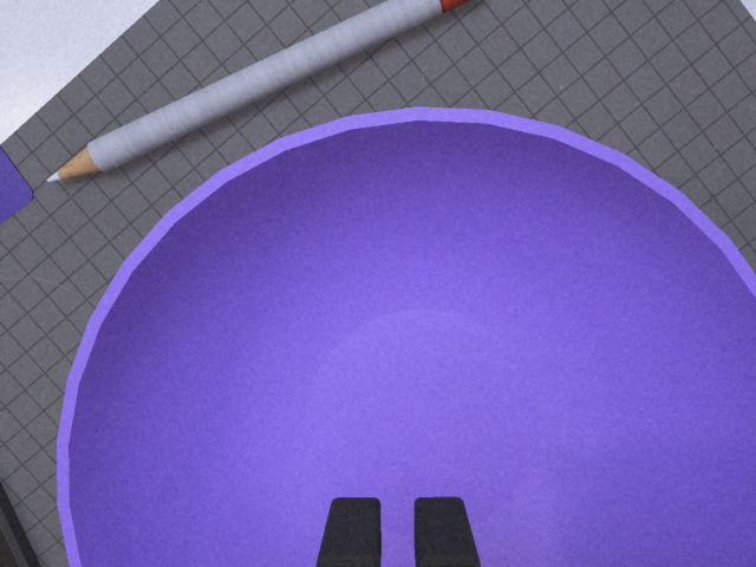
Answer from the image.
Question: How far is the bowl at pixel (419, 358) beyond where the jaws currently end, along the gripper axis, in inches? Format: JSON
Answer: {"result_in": 3.0}

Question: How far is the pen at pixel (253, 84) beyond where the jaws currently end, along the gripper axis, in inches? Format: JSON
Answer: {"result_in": 2.6}

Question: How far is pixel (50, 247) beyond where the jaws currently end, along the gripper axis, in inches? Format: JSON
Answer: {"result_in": 3.1}

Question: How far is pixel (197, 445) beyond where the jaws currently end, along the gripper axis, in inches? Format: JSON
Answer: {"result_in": 2.5}

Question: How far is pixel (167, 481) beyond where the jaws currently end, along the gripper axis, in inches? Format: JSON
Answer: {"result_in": 2.2}

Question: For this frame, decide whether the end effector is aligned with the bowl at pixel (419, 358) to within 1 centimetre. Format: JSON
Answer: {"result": false}

